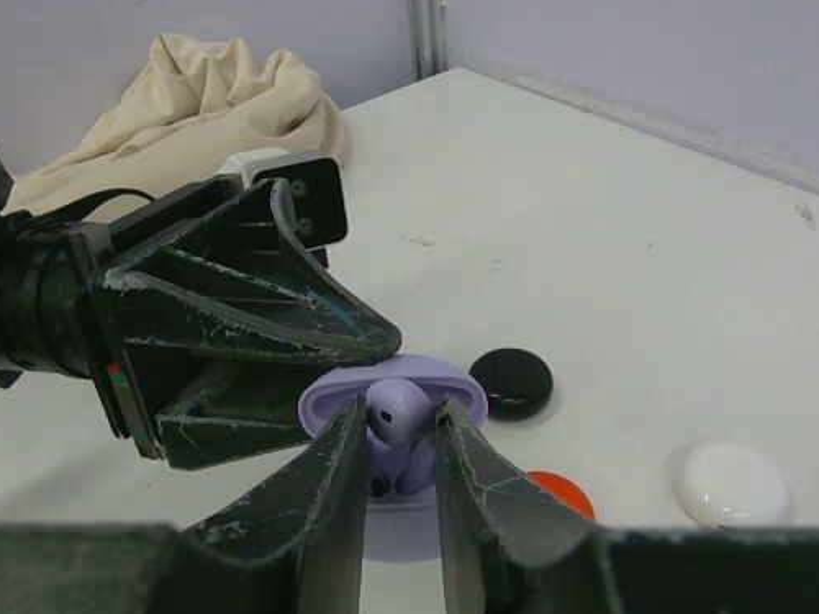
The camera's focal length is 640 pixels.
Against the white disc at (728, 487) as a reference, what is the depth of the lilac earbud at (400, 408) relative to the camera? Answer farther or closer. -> closer
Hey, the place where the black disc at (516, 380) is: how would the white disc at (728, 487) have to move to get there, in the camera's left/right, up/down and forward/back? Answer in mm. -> 89 left / 46 up / 63 forward
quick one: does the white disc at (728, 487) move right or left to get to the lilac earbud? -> left
